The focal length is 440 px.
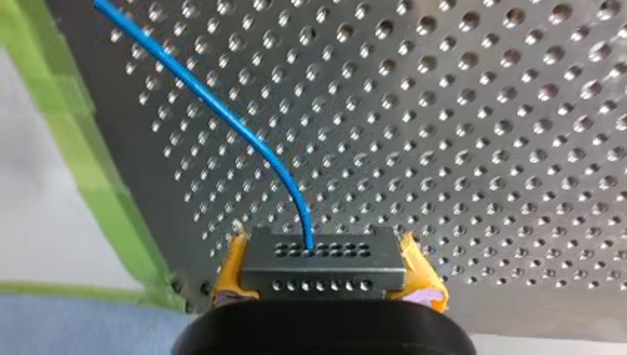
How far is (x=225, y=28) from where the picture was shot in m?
0.24

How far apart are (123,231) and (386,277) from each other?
307mm

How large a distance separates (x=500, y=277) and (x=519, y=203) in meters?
0.07

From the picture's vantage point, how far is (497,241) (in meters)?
0.30

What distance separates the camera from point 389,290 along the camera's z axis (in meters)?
0.12

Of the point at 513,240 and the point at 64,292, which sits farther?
the point at 64,292

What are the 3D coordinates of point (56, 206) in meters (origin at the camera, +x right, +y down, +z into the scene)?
(-0.212, 0.013, 0.367)

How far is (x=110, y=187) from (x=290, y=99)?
16.7 centimetres

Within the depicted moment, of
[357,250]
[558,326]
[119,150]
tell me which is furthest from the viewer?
[558,326]

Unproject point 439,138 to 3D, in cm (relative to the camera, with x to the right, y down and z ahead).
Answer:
(7.3, -3.0, 26.0)

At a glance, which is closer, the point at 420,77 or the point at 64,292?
the point at 420,77

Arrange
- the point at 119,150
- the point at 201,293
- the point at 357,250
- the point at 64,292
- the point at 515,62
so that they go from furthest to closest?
1. the point at 64,292
2. the point at 201,293
3. the point at 119,150
4. the point at 515,62
5. the point at 357,250

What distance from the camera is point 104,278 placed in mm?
432

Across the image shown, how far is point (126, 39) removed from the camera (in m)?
0.26

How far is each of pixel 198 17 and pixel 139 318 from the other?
0.34 m

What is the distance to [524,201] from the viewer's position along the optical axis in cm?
27.9

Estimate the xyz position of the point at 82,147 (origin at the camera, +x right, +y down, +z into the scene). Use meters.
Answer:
(-0.165, -0.030, 0.316)

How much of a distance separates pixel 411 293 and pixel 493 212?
7.44 inches

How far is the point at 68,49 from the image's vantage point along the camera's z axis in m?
0.27

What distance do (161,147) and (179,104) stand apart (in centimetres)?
4.0

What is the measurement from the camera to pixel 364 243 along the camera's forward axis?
0.13 meters

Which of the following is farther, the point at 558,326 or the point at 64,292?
the point at 64,292

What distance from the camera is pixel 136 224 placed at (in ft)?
1.18
